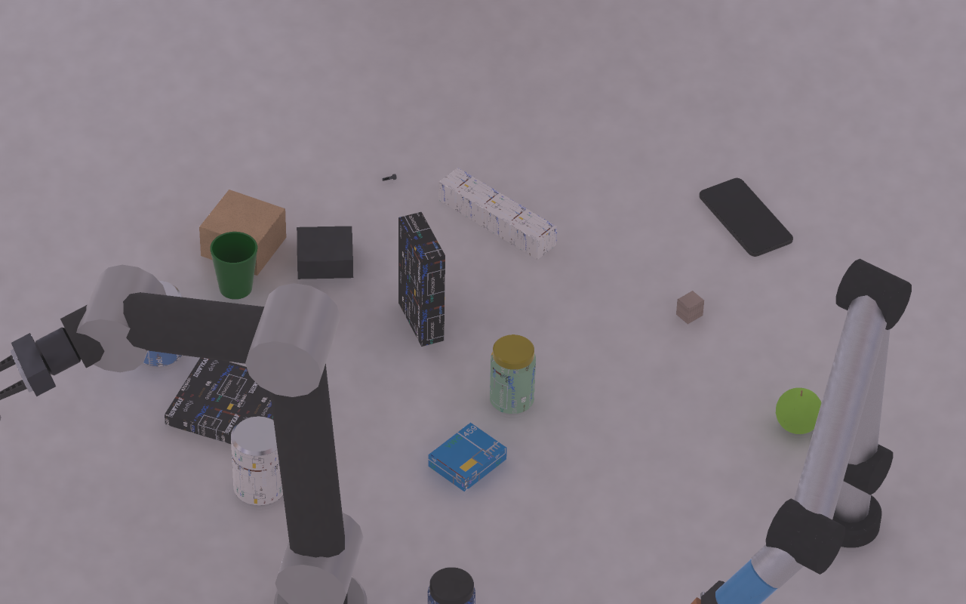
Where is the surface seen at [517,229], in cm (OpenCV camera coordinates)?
(5.1, -10.8, 480.7)

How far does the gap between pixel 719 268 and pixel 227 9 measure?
0.973 meters

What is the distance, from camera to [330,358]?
15.287 ft

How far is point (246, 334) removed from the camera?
155.64 inches

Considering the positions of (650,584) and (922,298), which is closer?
(650,584)

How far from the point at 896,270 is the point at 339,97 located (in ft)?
3.046

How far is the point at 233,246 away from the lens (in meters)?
4.740

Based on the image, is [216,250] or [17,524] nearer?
[17,524]

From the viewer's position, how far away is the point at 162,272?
4780 millimetres

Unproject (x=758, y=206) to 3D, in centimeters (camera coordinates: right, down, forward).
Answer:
(42.1, -14.6, 489.7)

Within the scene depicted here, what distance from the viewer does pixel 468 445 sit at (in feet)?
14.782

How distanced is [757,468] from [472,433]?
0.405m

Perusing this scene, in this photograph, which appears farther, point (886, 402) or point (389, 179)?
point (389, 179)

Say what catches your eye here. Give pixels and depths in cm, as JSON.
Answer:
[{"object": "cup", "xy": [234, 263], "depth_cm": 467.8}, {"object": "jar", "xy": [512, 374], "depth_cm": 452.2}]

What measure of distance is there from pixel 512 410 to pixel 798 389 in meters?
0.408

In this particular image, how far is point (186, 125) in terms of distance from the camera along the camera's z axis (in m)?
5.017

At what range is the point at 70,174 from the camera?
4.932 meters

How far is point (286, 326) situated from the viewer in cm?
389.8
